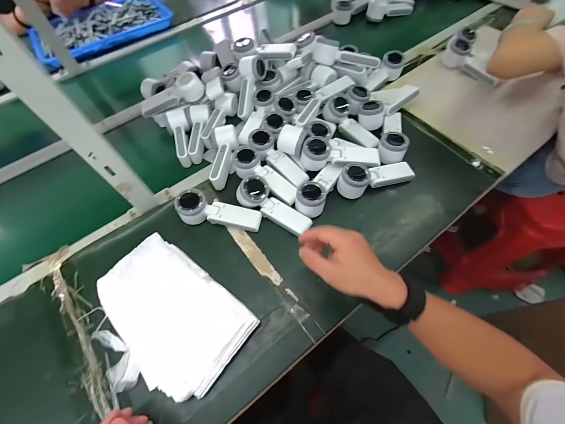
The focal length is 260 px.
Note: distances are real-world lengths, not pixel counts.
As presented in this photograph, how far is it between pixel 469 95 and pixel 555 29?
0.258 m

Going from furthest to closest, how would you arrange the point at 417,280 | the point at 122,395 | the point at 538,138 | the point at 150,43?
the point at 417,280 → the point at 150,43 → the point at 538,138 → the point at 122,395

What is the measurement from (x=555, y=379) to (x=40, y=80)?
0.701 m

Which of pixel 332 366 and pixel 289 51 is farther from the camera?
pixel 289 51

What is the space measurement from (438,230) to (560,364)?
682 mm

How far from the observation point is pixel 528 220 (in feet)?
2.413

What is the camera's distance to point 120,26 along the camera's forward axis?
0.939m

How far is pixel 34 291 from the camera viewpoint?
0.490 metres

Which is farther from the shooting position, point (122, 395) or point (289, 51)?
point (289, 51)

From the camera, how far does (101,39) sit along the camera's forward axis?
0.913 metres

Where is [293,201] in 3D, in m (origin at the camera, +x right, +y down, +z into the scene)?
(0.022, -0.022, 0.537)

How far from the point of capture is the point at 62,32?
0.904 m

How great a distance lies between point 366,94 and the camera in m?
0.650

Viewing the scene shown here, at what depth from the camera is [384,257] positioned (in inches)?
19.96

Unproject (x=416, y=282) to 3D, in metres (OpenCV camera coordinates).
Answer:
(0.645, 0.338, 1.263)

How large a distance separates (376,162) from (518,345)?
0.367m

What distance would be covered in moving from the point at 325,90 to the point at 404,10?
0.516 metres

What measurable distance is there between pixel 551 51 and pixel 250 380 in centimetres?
71.0

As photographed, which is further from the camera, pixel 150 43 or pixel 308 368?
pixel 150 43

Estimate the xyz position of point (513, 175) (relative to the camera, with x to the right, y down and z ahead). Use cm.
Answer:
(70.4, -11.2, 79.7)

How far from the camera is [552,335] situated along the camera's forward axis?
741 millimetres

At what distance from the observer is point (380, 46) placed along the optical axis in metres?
1.108

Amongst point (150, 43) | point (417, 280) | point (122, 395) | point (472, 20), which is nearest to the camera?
point (122, 395)
